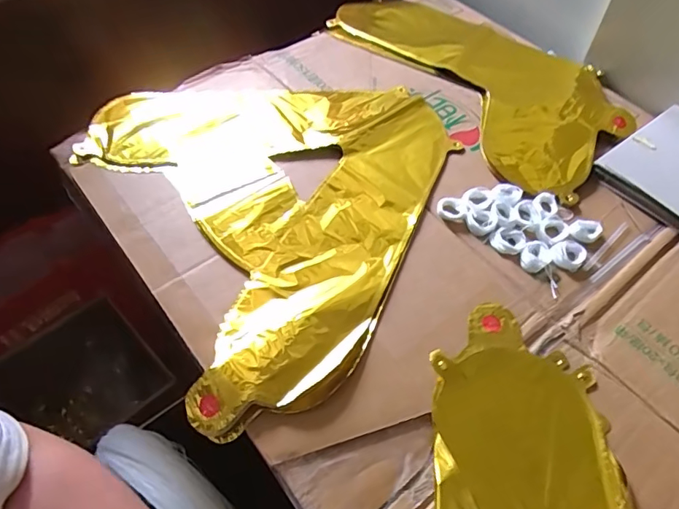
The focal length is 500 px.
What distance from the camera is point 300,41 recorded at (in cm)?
68.7

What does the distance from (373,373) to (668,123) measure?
0.462 metres

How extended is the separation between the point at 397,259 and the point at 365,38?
15.19 inches

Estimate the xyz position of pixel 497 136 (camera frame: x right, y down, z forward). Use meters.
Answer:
(0.177, -0.132, 0.556)

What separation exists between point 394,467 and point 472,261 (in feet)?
0.644

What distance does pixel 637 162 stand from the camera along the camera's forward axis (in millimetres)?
526

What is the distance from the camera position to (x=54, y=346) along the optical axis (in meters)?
0.925

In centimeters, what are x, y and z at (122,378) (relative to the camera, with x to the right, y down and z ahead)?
(-41.7, 23.9, 96.5)

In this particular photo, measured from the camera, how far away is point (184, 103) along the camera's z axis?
0.578 meters

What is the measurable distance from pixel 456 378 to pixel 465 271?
106mm

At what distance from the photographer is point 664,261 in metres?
0.464

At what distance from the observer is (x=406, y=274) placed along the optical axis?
44.0 centimetres

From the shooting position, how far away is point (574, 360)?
1.301 ft

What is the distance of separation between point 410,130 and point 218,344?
0.319 m

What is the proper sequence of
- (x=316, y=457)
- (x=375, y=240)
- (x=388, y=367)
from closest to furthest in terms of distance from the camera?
(x=316, y=457) → (x=388, y=367) → (x=375, y=240)

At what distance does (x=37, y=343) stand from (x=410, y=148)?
2.576 ft

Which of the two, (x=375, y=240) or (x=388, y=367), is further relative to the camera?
(x=375, y=240)

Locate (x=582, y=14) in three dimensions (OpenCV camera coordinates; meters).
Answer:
(0.558, -0.552, 1.142)

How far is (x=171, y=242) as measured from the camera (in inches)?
18.20

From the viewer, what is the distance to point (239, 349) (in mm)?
390

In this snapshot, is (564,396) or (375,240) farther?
(375,240)

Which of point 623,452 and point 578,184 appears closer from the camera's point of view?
point 623,452

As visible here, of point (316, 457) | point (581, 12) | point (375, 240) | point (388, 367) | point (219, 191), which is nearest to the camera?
point (316, 457)
